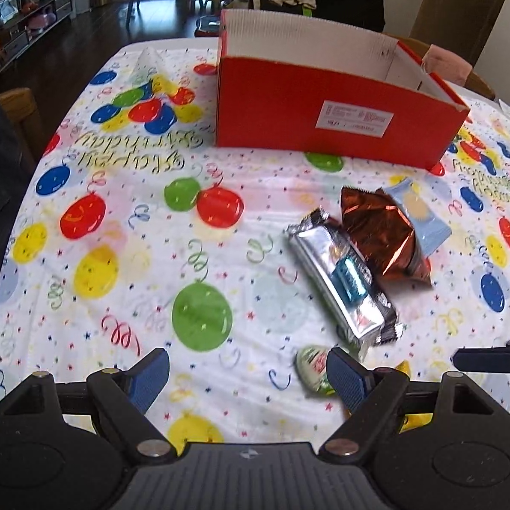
Of the two, the light blue packet located at x=423, y=214 and the balloon-print tablecloth located at x=115, y=266, which is closest to the camera?
balloon-print tablecloth
which of the copper foil packet located at x=385, y=236 and the open red box located at x=338, y=107 does the camera see from farther away
open red box
The silver packet located at x=342, y=287 — how wide is it in reality? Use cm. Just the number.
4.4
Say the depth of the round green snack located at x=312, y=368. Use cm. Just the number.
20.8
How far is the open red box located at x=338, y=107 to the balloon-print tablecloth located at x=115, y=266? Use cm. Just the number.
25.5
